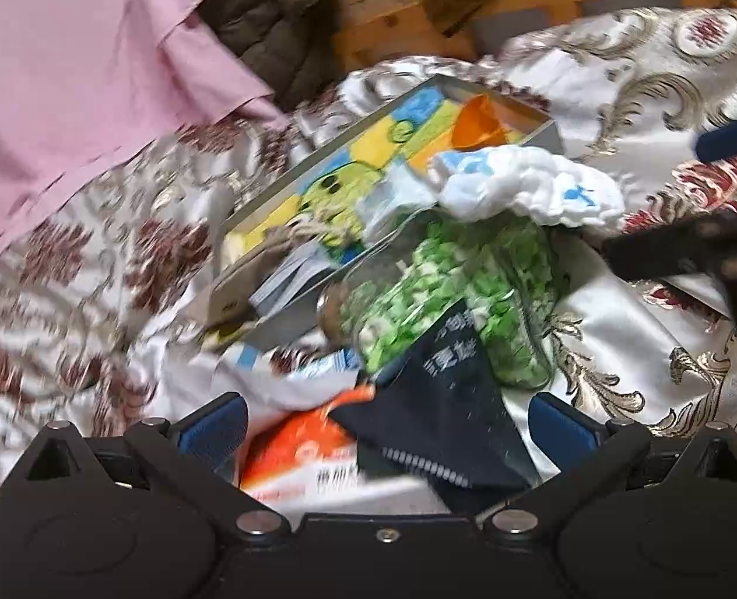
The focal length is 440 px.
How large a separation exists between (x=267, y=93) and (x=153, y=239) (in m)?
0.403

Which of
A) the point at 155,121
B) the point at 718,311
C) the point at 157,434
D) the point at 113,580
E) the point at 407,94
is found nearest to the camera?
the point at 113,580

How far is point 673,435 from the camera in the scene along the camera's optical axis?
174mm

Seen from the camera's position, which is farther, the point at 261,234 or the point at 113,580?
the point at 261,234

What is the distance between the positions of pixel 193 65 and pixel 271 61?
158 mm

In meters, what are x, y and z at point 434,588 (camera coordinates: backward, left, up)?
(-0.047, -0.008, -0.038)

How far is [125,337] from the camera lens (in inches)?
19.52

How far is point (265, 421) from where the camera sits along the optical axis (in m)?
0.212

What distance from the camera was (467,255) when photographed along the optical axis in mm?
271

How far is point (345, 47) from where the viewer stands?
74.9 centimetres

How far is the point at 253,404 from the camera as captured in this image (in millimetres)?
211

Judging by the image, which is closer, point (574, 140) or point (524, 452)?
point (524, 452)

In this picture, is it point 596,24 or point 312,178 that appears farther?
point 312,178

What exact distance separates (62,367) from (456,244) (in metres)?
0.486

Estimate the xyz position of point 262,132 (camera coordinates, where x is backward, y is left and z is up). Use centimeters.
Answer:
(-74.4, 19.8, 30.5)

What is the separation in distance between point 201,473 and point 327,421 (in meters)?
0.152

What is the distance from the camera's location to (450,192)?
0.692 ft

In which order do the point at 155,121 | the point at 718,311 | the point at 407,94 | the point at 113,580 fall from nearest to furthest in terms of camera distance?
the point at 113,580, the point at 718,311, the point at 407,94, the point at 155,121

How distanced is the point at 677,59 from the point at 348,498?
42.4 centimetres

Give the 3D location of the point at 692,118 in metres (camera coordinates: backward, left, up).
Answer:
(-0.282, -0.284, 0.160)

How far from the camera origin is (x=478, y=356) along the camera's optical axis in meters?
0.193

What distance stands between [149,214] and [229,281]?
360 millimetres

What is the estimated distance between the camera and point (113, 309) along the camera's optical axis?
50.9 centimetres
